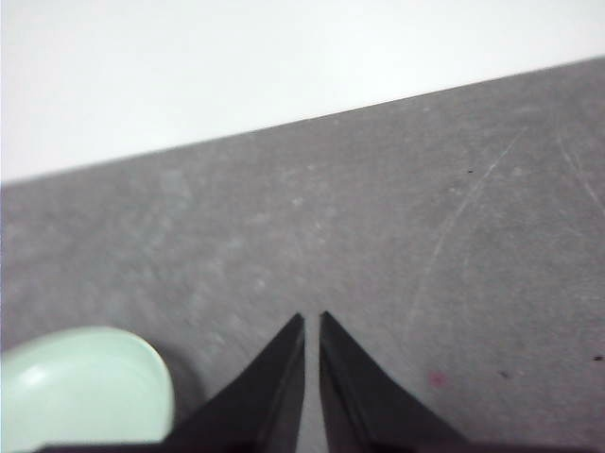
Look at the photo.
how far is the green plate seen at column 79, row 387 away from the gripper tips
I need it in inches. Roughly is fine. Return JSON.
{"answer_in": 10}

